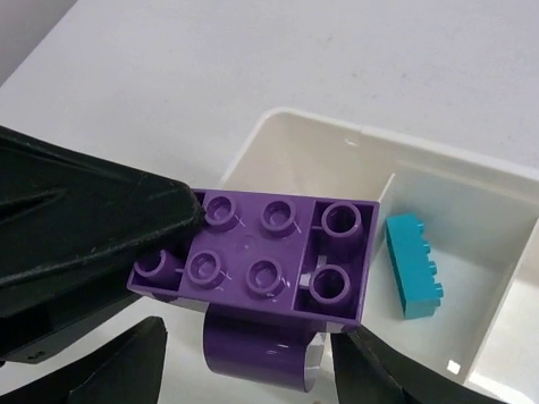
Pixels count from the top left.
Suppose a depth-based mist overlay is applied to the picture. Which of the purple brick located at <269, 257> or the small teal brick located at <421, 294> would be hidden more by the mist?
1. the small teal brick
2. the purple brick
Answer:
1.
A person stands in front of the camera, facing it. Which of their hands, left or right, is nearer to the white three-compartment tray located at <527, 328>?
1. left
2. right
Answer:
1.
If the purple brick located at <269, 257> were nudged slightly to the left from the camera's view, would the purple brick located at <269, 257> and the small teal brick located at <421, 294> end up further apart or closer together?
1. further apart
2. closer together
Answer:
1.
If a crop box centered on the small teal brick located at <421, 294> were slid until it was centered on the purple brick located at <269, 257>, would it slide right or left?
1. left
2. right
Answer:
1.
Which would a tape measure from the camera show a smaller reading for, the purple brick located at <269, 257> or the small teal brick located at <421, 294>?
1. the small teal brick
2. the purple brick
Answer:
2.
